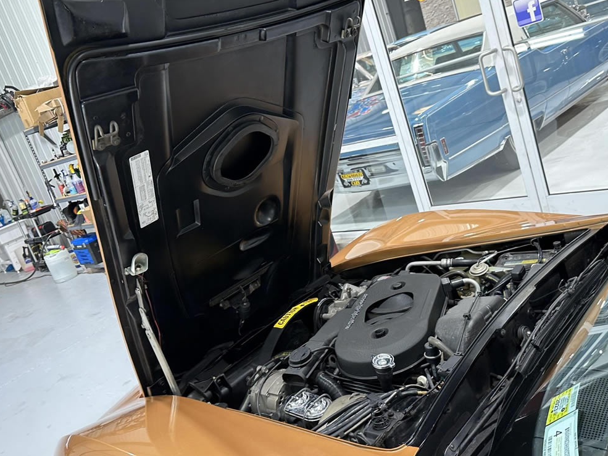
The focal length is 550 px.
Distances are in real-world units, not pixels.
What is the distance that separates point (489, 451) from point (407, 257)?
110cm

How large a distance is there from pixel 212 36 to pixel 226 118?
263 millimetres

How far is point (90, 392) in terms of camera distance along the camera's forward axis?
3658 mm

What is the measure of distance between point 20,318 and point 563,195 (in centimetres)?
562

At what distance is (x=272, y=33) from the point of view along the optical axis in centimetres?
147

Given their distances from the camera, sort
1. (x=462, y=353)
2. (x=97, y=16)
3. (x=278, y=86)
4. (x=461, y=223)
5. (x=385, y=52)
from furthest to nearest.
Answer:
(x=385, y=52), (x=461, y=223), (x=278, y=86), (x=462, y=353), (x=97, y=16)

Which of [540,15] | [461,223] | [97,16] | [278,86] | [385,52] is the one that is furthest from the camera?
[385,52]

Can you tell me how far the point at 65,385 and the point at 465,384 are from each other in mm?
3386

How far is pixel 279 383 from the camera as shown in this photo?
1633 millimetres

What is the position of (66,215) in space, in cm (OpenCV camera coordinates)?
(-314, -18, 756)

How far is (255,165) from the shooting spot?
176 cm

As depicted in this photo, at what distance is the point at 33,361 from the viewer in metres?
4.64

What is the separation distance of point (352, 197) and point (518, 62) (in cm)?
239

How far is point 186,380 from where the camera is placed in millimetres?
1764

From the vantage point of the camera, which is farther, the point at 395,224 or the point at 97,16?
the point at 395,224

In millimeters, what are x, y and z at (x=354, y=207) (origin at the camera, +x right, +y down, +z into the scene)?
(513, -205, 5466)

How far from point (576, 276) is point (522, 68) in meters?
2.42

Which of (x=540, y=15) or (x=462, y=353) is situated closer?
(x=462, y=353)

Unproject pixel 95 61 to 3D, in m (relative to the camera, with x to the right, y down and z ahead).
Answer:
(-0.44, -0.36, 1.20)

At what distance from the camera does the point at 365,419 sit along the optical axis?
1345 mm

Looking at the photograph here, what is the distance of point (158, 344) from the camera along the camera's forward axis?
5.29 ft

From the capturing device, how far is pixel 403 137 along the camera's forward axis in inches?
172

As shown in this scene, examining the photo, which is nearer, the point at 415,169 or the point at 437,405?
the point at 437,405
